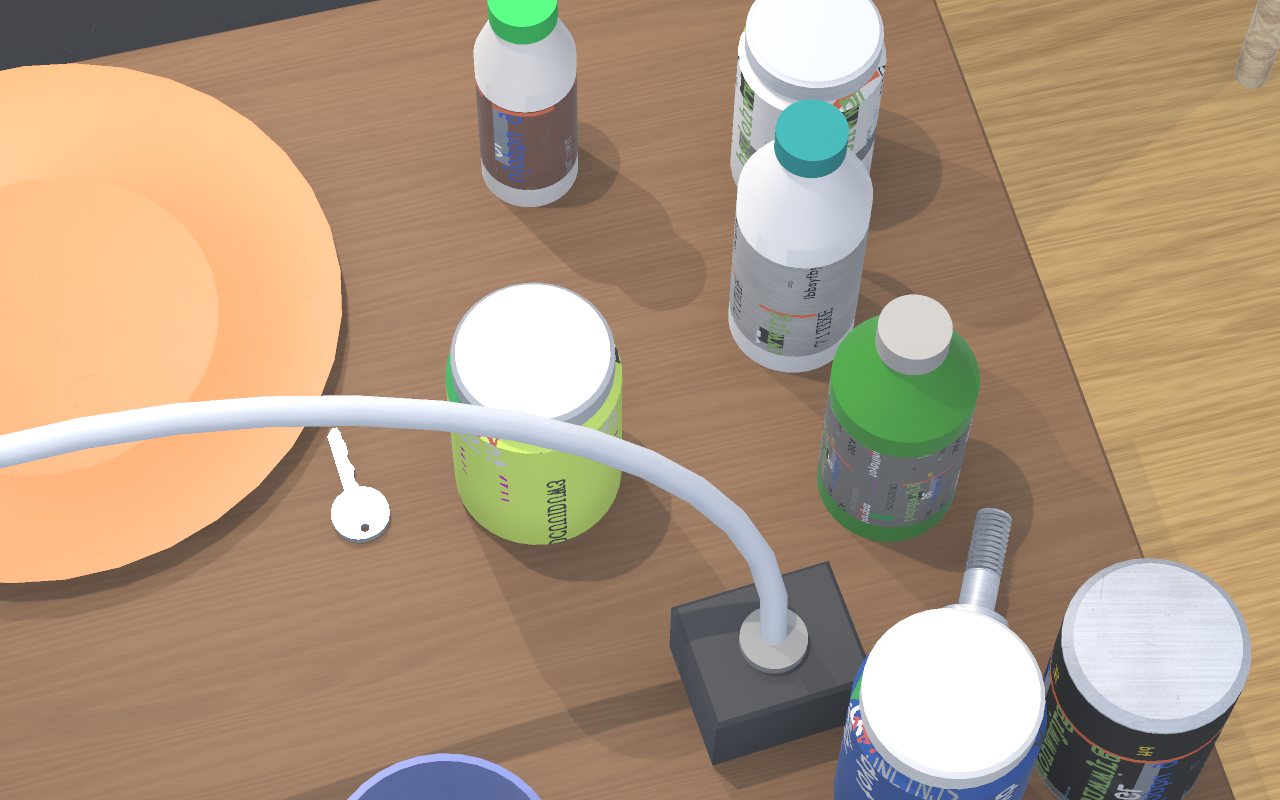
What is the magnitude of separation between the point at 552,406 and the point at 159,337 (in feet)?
0.76

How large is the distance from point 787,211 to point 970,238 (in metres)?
0.17

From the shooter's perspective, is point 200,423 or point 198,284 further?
point 198,284

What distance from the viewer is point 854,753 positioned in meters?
1.13

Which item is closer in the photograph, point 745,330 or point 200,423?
point 200,423

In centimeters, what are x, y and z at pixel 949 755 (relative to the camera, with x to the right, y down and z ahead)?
(11.7, 13.4, 109.1)

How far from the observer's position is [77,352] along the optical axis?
4.260 ft

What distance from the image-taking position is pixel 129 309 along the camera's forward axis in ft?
4.29

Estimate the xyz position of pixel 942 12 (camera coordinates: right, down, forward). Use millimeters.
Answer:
(251, -322, 2399)

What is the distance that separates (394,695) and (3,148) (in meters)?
0.33

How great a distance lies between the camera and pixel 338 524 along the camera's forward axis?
1.26 m

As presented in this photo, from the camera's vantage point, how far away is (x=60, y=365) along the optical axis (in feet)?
4.25

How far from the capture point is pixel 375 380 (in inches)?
51.10

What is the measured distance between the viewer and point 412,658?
1235mm

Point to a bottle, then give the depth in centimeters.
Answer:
(526, 102), 126.5 centimeters

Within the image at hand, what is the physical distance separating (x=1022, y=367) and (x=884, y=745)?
26.8 cm

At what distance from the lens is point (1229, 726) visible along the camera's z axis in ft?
6.90
